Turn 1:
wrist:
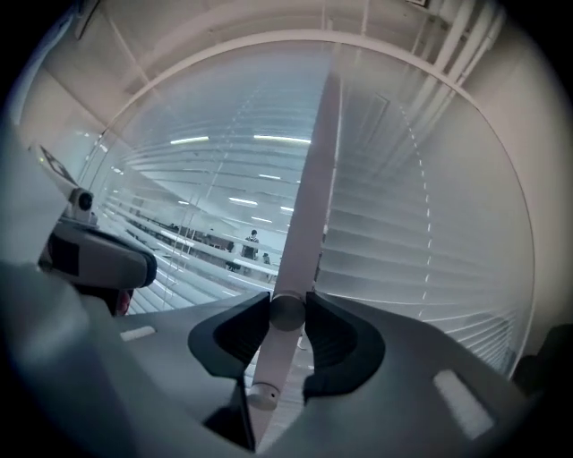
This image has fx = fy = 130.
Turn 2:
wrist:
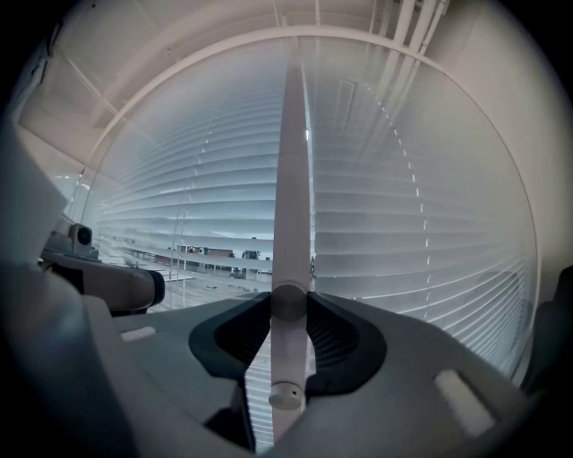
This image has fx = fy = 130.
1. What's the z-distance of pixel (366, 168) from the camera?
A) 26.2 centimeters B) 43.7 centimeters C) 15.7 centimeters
C)
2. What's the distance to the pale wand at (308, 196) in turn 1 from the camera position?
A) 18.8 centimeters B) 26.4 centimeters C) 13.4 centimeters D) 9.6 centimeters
C)
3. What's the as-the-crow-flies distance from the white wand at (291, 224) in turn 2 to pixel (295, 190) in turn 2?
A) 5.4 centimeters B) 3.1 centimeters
B)
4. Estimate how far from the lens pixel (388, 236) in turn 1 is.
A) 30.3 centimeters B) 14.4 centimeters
B)
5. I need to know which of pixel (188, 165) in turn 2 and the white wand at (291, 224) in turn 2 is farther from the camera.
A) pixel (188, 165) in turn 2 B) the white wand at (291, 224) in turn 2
A)
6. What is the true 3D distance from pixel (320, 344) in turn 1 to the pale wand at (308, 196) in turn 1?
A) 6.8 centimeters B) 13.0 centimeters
B)
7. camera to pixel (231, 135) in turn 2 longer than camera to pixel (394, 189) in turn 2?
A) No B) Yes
B)
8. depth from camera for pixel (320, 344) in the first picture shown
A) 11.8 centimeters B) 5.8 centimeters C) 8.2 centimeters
C)
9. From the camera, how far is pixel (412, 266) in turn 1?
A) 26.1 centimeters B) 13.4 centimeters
B)
